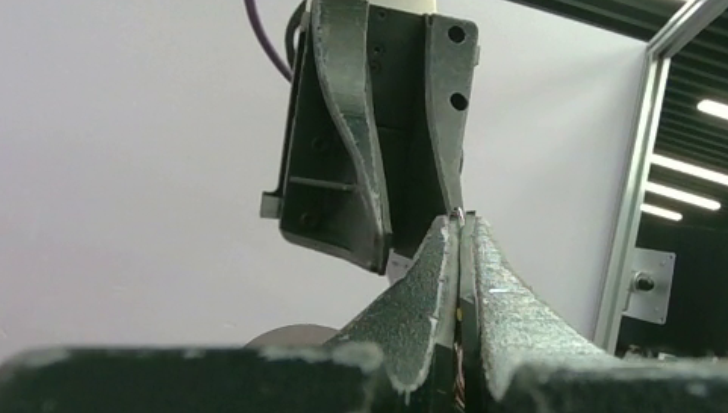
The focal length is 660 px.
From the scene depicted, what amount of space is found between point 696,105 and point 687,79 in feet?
0.86

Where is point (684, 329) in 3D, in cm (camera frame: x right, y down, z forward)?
(50.1, 19.5, 97.5)

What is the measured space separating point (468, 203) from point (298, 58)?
2.185 ft

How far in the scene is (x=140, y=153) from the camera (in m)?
0.95

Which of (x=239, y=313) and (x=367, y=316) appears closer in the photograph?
(x=367, y=316)

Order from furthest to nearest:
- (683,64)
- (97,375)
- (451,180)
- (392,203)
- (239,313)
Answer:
(683,64) → (239,313) → (392,203) → (451,180) → (97,375)

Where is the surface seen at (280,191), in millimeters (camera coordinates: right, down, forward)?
(-31, -6, 265)

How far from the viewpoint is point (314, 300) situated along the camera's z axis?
0.91 meters

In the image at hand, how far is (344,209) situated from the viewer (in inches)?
9.58

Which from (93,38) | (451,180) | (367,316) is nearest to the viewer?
(367,316)

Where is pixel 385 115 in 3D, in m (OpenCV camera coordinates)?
(0.010, -0.039, 0.278)

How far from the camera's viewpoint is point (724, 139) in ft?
12.31

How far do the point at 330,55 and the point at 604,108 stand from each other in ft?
2.57

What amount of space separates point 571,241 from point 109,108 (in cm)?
67.0

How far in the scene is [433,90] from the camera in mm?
258

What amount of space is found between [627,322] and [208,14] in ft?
2.67

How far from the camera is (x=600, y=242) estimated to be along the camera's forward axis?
2.966ft

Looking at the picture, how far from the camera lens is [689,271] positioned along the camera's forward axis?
981 mm

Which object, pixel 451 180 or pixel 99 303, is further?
pixel 99 303

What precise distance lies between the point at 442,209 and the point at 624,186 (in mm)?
769

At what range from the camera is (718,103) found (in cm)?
334.7

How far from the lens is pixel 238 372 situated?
35 millimetres
